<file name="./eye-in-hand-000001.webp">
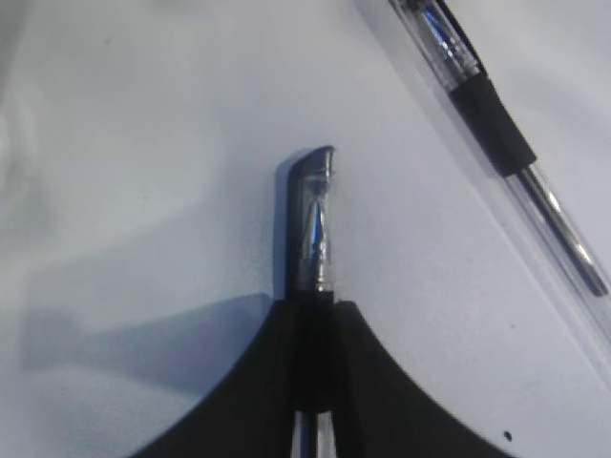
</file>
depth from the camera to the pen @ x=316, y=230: 127 mm
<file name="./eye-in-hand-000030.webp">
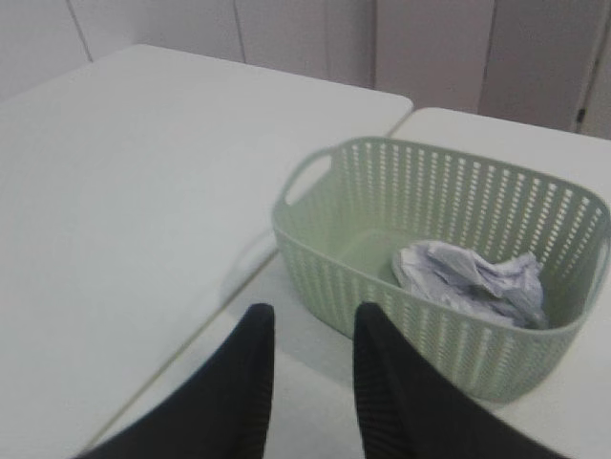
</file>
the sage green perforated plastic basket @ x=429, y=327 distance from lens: 275 mm
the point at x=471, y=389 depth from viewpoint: 305 mm
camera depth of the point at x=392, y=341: 96 mm
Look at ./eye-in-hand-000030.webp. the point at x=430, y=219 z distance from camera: 423 mm
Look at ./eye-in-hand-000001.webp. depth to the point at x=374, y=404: 75 mm
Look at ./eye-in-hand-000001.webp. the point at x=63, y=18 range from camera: 128 mm
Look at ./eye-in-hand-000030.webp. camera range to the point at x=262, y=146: 597 mm
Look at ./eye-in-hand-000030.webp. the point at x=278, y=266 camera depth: 428 mm
